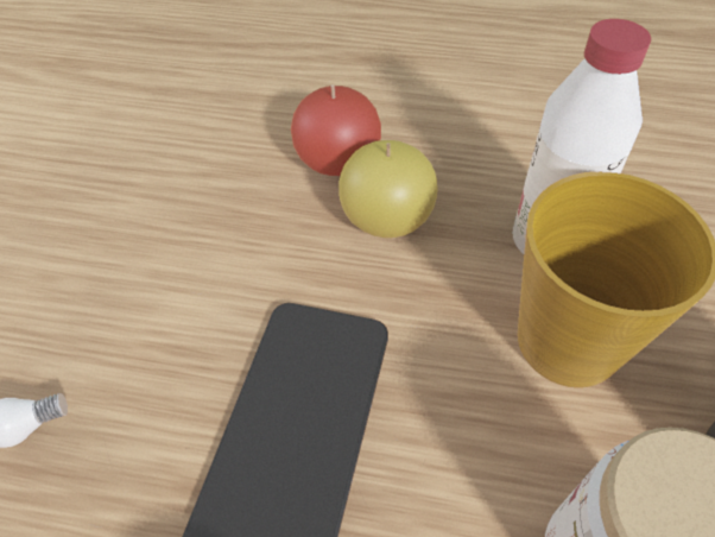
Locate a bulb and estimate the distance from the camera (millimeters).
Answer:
[18,418], 337 millimeters

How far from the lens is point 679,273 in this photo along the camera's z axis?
0.309 meters

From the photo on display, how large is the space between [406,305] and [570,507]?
16.8 cm

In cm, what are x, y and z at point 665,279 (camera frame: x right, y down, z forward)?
(16.9, 0.6, 32.1)

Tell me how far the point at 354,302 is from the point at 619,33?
0.222 metres

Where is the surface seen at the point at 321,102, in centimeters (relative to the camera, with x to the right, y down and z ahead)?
(-2.6, -12.0, 42.5)

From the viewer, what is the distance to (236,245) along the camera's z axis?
1.416 feet

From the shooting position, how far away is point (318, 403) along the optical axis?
349 mm

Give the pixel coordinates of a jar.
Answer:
[666, 529]

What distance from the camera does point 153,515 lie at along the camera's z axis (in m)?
0.325

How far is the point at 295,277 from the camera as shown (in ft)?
1.354

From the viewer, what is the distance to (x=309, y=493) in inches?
12.59

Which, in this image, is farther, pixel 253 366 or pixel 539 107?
pixel 539 107

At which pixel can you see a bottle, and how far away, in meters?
(589,114), 0.312 meters

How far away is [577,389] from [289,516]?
0.600 feet

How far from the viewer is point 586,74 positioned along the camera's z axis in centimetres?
30.7

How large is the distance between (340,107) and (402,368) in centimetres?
18.9

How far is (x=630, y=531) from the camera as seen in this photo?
21.1cm
